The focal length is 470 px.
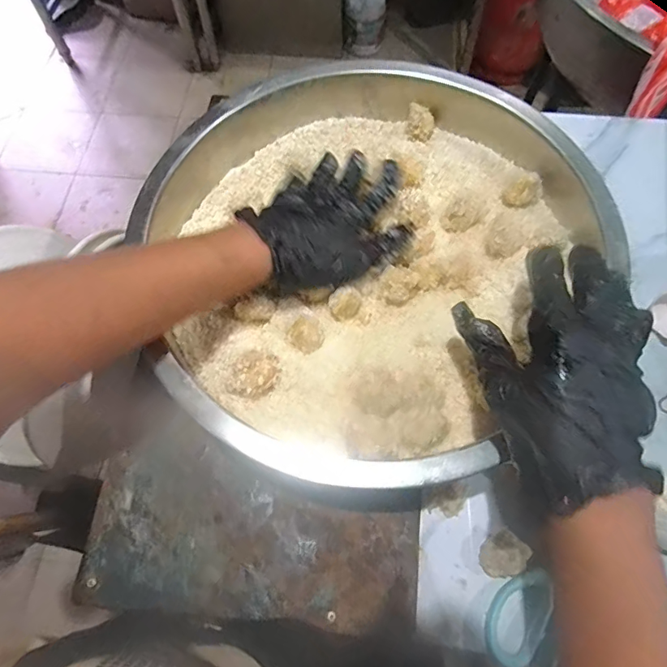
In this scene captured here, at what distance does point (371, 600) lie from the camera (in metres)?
0.334

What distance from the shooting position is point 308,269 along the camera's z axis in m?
0.343

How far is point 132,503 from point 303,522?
133 mm

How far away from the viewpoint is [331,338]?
36.9 cm

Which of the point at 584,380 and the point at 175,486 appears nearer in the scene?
the point at 584,380

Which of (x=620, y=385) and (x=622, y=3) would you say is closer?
(x=620, y=385)

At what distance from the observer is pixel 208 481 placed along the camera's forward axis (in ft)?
1.205

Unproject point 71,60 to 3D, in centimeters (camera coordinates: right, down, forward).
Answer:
(-112.8, -117.3, 202.7)

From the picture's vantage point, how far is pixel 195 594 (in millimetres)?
335

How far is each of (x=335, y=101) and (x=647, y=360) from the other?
377 millimetres

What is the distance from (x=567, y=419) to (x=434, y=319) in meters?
0.151

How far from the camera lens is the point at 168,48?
1.956 meters

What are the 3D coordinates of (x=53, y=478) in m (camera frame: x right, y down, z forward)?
(-0.300, 0.156, 0.504)

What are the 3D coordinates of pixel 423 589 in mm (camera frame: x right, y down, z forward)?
(64, 184, 333)

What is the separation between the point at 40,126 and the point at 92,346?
1917 mm

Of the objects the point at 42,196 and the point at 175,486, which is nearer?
the point at 175,486

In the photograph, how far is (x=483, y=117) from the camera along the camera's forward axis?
439 mm

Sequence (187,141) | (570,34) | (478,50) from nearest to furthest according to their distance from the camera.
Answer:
(187,141) → (570,34) → (478,50)

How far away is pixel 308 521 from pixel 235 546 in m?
0.057

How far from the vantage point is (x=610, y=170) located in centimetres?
47.8

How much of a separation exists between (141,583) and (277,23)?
202.7 cm

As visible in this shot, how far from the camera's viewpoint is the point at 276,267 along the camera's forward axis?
0.324m

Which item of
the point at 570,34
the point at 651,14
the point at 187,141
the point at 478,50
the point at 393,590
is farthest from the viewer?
the point at 478,50
